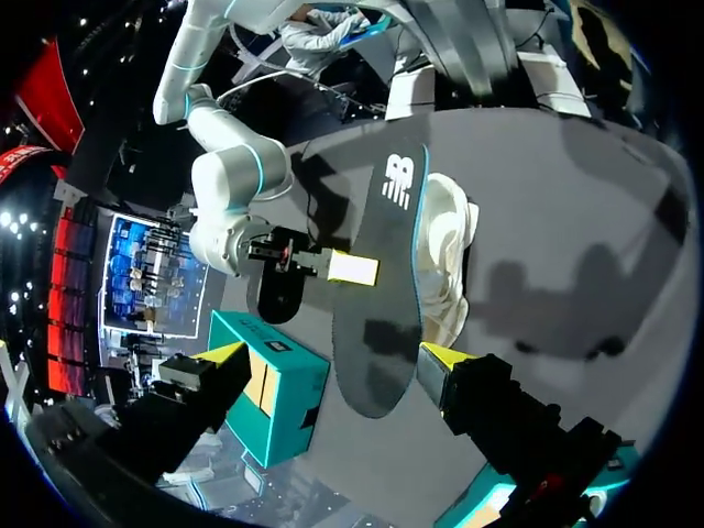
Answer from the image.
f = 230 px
farther from viewpoint the shoe at pixel (447, 259) vs the insole at pixel (380, 286) ... the shoe
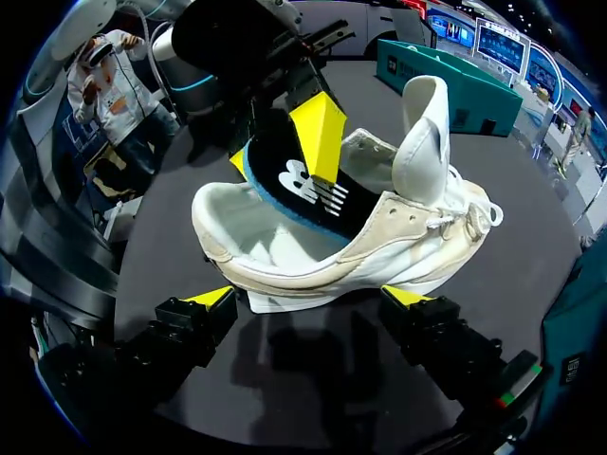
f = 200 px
farther from viewpoint point (332, 279) vs point (289, 317) ... point (289, 317)
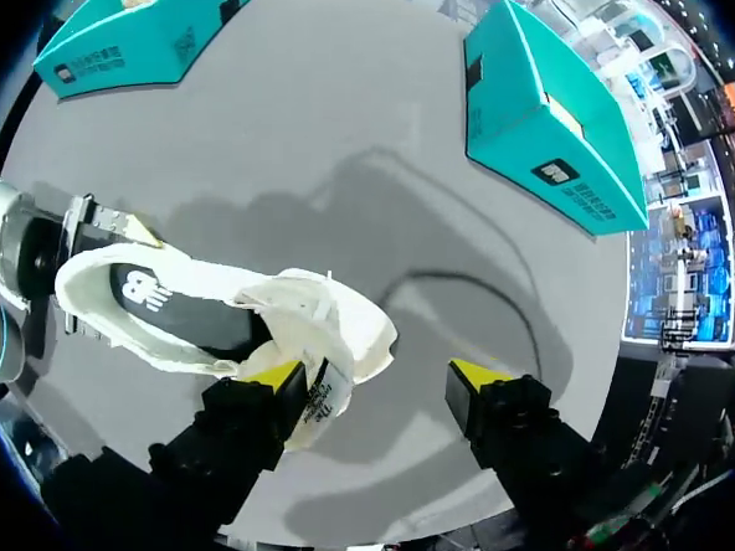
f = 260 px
farther from viewpoint point (355, 42) vs point (169, 242) ... point (355, 42)
